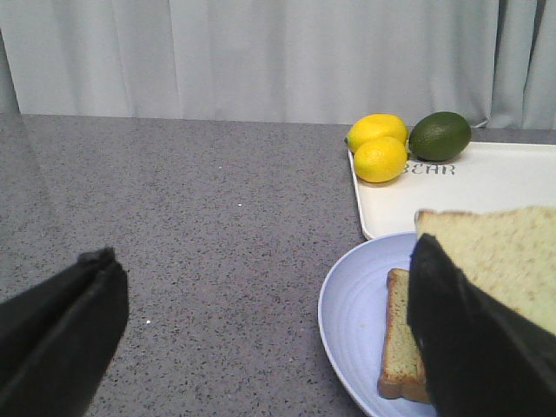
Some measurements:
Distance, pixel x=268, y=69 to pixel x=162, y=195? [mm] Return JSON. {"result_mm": 301}
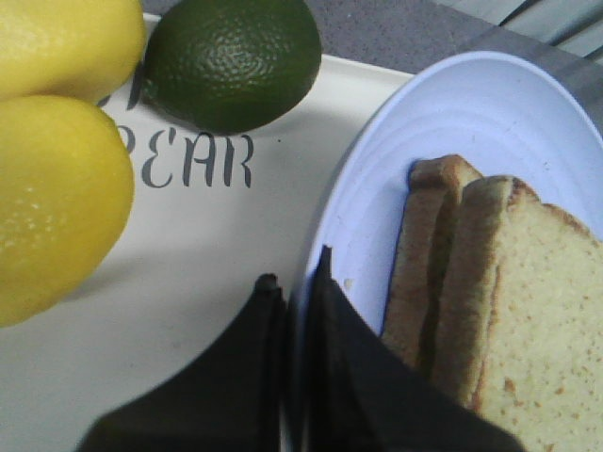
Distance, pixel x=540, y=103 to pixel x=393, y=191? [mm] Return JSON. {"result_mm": 82}
